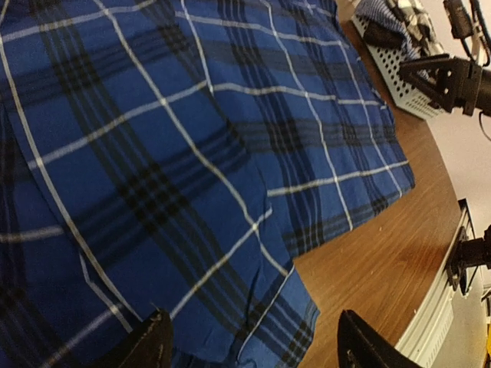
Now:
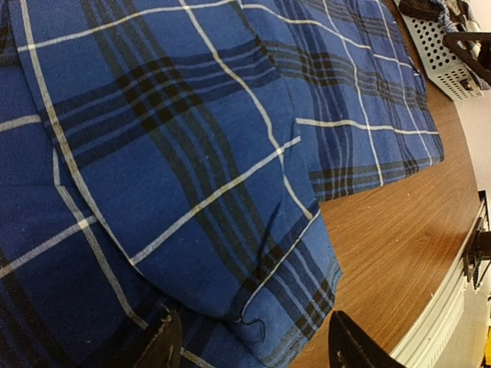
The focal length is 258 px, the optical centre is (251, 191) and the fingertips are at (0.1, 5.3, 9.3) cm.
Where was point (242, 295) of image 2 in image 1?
[236, 344]
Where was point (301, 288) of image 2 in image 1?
[283, 331]
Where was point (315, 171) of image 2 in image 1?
[288, 232]
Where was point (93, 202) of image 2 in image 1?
[119, 293]
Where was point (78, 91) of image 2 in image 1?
[89, 204]
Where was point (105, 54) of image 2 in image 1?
[103, 163]
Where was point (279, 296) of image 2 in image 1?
[265, 340]
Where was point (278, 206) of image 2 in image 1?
[257, 272]
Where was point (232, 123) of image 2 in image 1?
[213, 214]
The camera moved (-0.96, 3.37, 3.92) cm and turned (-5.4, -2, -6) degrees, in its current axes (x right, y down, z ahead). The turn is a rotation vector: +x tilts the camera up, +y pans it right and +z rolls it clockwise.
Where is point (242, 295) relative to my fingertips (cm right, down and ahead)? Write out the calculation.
Match in image 1: (236, 344)
Lens distortion: too large to triangulate
Estimated depth ≈ 12.2 cm
Right of the camera ≈ -0.5 cm
Down from the camera ≈ 5.2 cm
Offset = (right, down, depth) - fingertips = (-0.5, 5.2, 12.2) - (0.1, 5.3, 9.3) = (-0.6, -0.1, 2.9) cm
Between the fingers? no
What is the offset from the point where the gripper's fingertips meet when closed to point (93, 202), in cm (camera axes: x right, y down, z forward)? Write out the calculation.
Match in image 1: (119, 293)
Lens distortion: too large to triangulate
Estimated depth ≈ 9.5 cm
Right of the camera ≈ -6.7 cm
Down from the camera ≈ 0.4 cm
Offset = (right, down, depth) - fingertips = (-6.7, 0.4, 9.5) - (0.1, 5.3, 9.3) = (-6.8, -4.9, 0.2) cm
Between the fingers? no
